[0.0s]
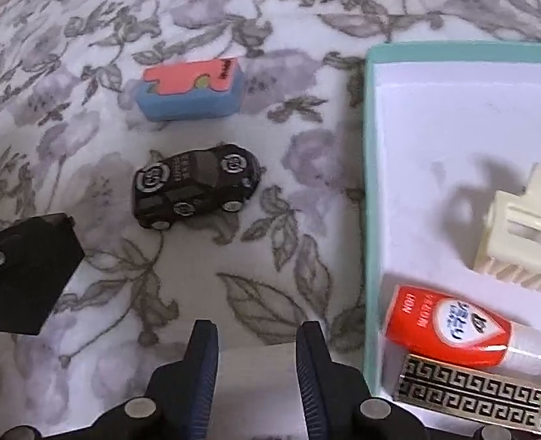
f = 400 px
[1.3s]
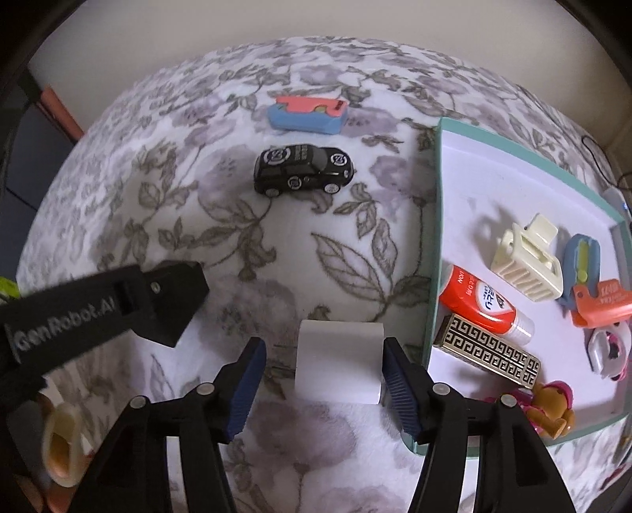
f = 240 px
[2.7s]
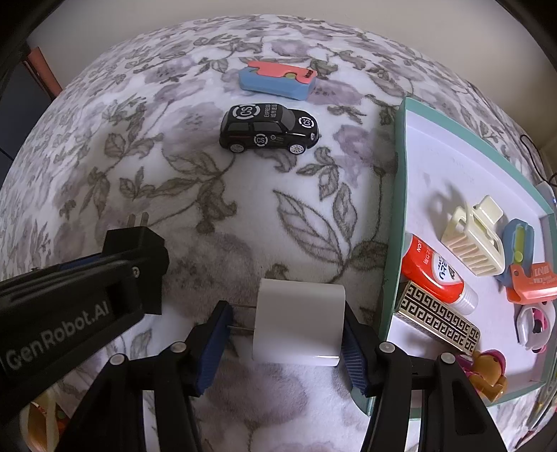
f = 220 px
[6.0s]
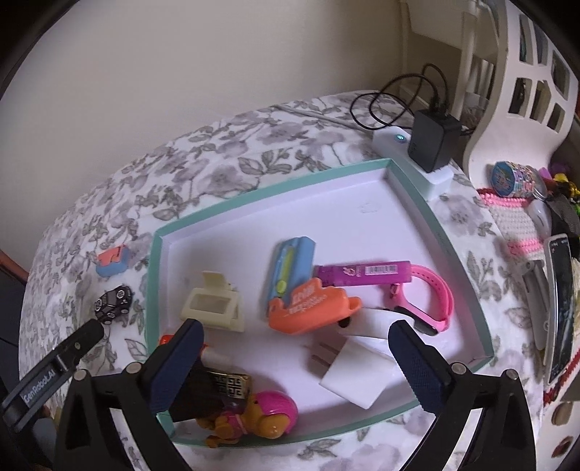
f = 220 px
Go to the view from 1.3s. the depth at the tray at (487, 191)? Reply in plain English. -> 155 millimeters from the camera.
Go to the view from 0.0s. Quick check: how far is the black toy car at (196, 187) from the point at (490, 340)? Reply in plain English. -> It's about 154 millimeters.
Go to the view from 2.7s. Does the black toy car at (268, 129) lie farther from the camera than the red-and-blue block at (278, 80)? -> No.
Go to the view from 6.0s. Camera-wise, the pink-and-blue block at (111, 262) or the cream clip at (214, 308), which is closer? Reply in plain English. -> It's the cream clip.
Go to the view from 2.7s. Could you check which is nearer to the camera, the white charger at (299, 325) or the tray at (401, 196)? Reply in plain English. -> I'd say the white charger.
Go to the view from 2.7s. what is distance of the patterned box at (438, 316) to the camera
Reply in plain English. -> Depth: 96 millimeters.
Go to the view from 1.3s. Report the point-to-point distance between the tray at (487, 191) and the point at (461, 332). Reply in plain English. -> My estimate is 123 millimeters.
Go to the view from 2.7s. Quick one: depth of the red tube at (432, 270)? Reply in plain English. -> Its depth is about 101 millimeters.
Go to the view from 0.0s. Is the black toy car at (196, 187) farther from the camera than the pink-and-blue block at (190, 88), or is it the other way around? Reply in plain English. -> The pink-and-blue block, I'd say.
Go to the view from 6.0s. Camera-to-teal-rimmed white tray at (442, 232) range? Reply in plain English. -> 173 millimeters.
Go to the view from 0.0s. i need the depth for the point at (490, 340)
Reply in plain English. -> Roughly 136 millimeters from the viewpoint.
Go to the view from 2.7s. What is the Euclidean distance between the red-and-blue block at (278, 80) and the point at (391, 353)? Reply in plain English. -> Just about 211 millimeters.
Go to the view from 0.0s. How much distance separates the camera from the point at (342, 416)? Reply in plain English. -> I'd estimate 77 millimeters.
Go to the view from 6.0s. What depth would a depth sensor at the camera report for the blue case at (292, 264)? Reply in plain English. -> Roughly 183 millimeters.
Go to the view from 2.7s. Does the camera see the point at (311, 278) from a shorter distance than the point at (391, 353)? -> No.
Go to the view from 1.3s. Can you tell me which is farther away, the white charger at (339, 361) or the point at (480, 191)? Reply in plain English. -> The point at (480, 191) sits farther back.
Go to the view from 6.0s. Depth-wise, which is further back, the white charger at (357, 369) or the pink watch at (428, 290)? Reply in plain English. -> Probably the pink watch.
